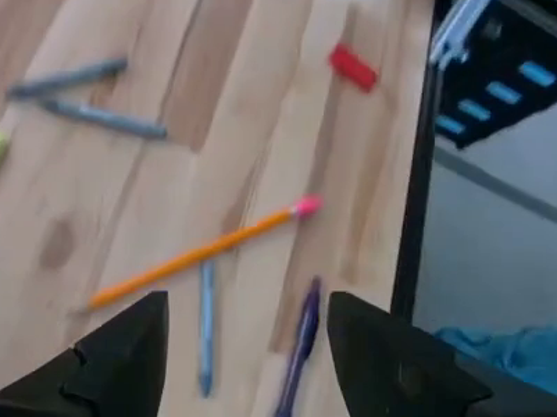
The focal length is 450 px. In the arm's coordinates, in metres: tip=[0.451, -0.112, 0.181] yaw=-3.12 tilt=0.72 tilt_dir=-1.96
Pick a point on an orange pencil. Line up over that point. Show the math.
Orange pencil: at (200, 255)
Going straight down, the gripper lands at: (134, 351)
Gap right in the image: about 0.040 m
Gap up in the image: about 0.064 m
Image right, in the arm's axes = (cos(yaw), sin(yaw)) = (cos(-3.12), sin(-3.12)) = (-1.000, -0.022)
Image up, in the arm's axes = (-sin(yaw), cos(yaw)) = (0.022, -1.000)
Move = gap right * image right + gap up * image up = 0.040 * (-1.000, -0.022) + 0.064 * (0.022, -1.000) = (-0.039, -0.065) m
Target = tip + move = (0.451, -0.112) + (-0.039, -0.065) = (0.412, -0.177) m
Length of the move = sqrt((-0.039)^2 + (-0.065)^2) = 0.076 m
Lined up before moving (within 0.02 m)? 0.076 >= 0.02, so no
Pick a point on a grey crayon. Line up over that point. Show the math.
Grey crayon: at (206, 331)
Going straight down, the gripper lands at: (134, 351)
Gap right in the image: about 0.045 m
Gap up in the image: about 0.013 m
Image right, in the arm's axes = (cos(yaw), sin(yaw)) = (cos(-3.12), sin(-3.12)) = (-1.000, -0.022)
Image up, in the arm's axes = (-sin(yaw), cos(yaw)) = (0.022, -1.000)
Move = gap right * image right + gap up * image up = 0.045 * (-1.000, -0.022) + 0.013 * (0.022, -1.000) = (-0.045, -0.014) m
Target = tip + move = (0.451, -0.112) + (-0.045, -0.014) = (0.406, -0.126) m
Length of the move = sqrt((-0.045)^2 + (-0.014)^2) = 0.047 m
Lined up before moving (within 0.02 m)? 0.047 >= 0.02, so no
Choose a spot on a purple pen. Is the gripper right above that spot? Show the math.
Purple pen: at (295, 364)
Going straight down, the gripper lands at: (134, 351)
Gap right in the image: about 0.112 m
Gap up in the image: about -0.007 m
Image right, in the arm's axes = (cos(yaw), sin(yaw)) = (cos(-3.12), sin(-3.12)) = (-1.000, -0.022)
Image up, in the arm's axes = (-sin(yaw), cos(yaw)) = (0.022, -1.000)
Move = gap right * image right + gap up * image up = 0.112 * (-1.000, -0.022) + (-0.007) * (0.022, -1.000) = (-0.112, 0.005) m
Target = tip + move = (0.451, -0.112) + (-0.112, 0.005) = (0.339, -0.107) m
Length of the move = sqrt((-0.112)^2 + 0.005^2) = 0.112 m
Lined up (within 0.02 m)? 0.112 >= 0.02, so no
